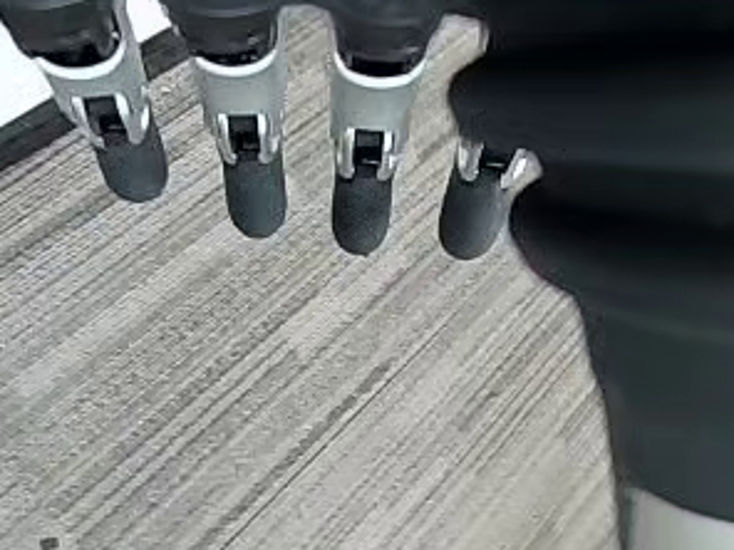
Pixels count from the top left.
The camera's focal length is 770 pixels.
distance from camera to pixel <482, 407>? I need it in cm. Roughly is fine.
82

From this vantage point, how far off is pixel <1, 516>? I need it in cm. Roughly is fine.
54

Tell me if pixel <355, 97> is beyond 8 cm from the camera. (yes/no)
Yes.

